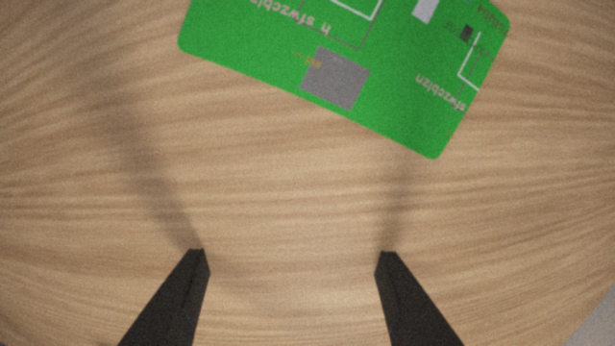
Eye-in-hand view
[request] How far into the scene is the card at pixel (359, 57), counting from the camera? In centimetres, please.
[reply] 7.0 cm
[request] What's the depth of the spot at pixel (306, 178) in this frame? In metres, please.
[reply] 0.087 m
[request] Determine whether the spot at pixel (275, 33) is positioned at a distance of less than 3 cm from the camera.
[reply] no
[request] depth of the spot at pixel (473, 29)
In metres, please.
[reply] 0.065 m
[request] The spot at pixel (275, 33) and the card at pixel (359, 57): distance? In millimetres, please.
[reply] 23 mm
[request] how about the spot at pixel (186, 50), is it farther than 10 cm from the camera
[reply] no
